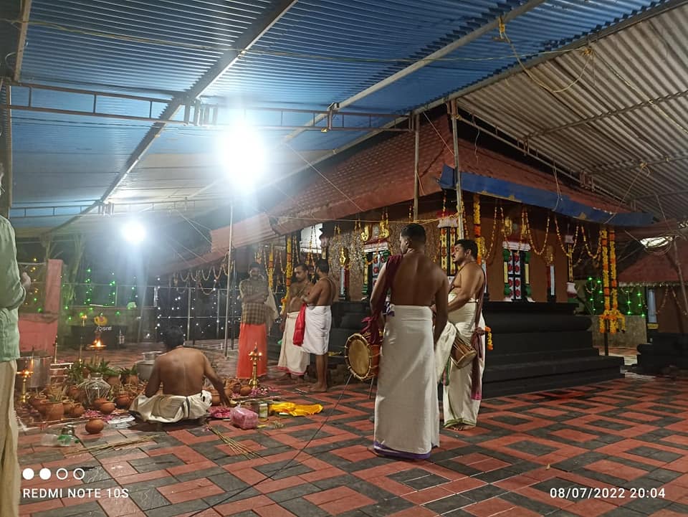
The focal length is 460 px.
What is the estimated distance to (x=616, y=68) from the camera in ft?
21.3

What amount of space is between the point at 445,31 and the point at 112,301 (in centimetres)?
1705

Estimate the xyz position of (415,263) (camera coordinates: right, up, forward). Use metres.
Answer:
(0.63, -0.04, 4.09)

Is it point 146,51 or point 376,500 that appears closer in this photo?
point 376,500

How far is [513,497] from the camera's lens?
122 inches

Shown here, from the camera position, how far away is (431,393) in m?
4.02

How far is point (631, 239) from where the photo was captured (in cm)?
1069

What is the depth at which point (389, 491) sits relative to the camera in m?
3.17

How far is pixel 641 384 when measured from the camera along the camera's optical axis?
27.4 ft

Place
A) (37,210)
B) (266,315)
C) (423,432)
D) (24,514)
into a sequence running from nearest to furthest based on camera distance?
(24,514) < (423,432) < (266,315) < (37,210)

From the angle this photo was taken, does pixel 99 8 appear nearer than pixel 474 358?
Yes

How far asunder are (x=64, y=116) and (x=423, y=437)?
6116 mm

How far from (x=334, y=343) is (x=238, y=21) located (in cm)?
615

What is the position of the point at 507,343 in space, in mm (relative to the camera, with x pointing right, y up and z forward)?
(2780, -1454, 7832)

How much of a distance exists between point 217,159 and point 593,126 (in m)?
6.70

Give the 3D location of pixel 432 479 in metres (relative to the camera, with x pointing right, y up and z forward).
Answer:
(0.66, -1.64, 3.42)

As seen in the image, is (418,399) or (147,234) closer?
(418,399)

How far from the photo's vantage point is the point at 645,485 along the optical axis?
133 inches

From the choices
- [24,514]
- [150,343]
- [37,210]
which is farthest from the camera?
[150,343]

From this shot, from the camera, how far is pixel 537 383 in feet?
24.5

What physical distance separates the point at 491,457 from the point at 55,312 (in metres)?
8.42

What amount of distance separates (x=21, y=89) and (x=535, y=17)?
238 inches

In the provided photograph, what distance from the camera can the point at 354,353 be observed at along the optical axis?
4.43 meters
